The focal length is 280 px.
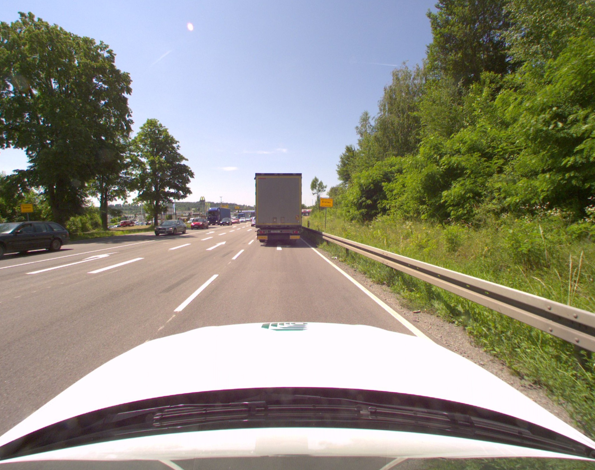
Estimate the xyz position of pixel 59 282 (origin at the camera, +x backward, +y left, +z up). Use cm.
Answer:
(-662, 578, -113)

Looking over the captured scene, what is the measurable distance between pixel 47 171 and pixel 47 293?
2093 centimetres

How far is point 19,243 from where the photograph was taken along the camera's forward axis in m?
11.2

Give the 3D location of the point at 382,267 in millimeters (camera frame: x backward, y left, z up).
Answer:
(-6807, -1942, -732)

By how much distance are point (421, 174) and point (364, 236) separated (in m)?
4.78

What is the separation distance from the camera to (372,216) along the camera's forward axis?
21.3 meters

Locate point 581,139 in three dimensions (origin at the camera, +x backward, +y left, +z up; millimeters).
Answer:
(-7103, -6777, 2278)

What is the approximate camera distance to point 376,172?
66.6 feet

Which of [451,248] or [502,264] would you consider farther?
[451,248]

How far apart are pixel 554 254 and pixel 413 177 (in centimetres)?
806

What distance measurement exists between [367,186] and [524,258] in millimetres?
14626

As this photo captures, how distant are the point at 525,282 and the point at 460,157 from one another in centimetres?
777

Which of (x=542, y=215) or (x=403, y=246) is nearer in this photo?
(x=542, y=215)

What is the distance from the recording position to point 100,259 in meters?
10.3

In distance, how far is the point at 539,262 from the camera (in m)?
6.27

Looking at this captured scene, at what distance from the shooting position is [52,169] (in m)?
20.0

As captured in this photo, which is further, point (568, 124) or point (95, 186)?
point (95, 186)

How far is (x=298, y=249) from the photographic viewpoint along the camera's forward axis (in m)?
14.1

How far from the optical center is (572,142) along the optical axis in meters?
7.27

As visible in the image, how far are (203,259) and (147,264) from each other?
191cm

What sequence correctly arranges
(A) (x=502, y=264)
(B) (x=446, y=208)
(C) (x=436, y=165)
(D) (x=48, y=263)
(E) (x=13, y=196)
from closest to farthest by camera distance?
(A) (x=502, y=264) → (D) (x=48, y=263) → (B) (x=446, y=208) → (C) (x=436, y=165) → (E) (x=13, y=196)

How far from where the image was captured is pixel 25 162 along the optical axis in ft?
75.4

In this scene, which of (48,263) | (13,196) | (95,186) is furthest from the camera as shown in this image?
(95,186)
